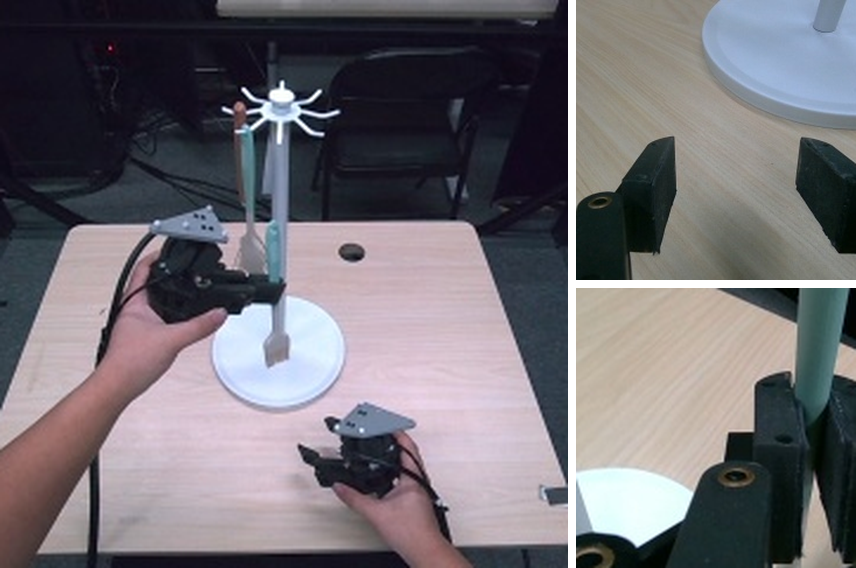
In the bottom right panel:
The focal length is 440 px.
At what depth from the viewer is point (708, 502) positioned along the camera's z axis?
0.070m

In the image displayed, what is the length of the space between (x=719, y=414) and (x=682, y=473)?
0.080m

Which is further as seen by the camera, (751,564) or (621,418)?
(621,418)

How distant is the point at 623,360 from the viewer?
19.77 inches

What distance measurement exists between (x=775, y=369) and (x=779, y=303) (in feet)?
3.491

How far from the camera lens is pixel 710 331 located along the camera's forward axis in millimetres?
544

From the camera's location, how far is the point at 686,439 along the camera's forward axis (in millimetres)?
439

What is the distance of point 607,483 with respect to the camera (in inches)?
15.40

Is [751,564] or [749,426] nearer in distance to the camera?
[751,564]

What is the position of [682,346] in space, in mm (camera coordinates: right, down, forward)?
(-38, -97, 525)

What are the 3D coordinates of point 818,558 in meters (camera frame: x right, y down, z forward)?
(0.087, 0.111, 0.369)

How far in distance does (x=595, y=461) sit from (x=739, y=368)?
0.620 ft

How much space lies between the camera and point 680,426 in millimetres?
448

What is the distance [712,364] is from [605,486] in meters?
0.192

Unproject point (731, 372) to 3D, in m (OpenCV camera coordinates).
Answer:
(0.018, -0.064, 0.501)

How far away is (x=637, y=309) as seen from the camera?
560 mm

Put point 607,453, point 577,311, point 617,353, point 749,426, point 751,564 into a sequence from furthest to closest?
point 577,311 > point 617,353 > point 749,426 > point 607,453 > point 751,564

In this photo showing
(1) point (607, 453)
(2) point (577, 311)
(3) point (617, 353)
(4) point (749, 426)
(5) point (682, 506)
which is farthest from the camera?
(2) point (577, 311)

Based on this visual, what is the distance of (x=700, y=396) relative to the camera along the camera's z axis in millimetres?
476

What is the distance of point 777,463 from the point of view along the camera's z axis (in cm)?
8.3

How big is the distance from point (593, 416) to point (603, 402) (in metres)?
0.020

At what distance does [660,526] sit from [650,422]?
0.118 meters

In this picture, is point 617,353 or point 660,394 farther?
point 617,353
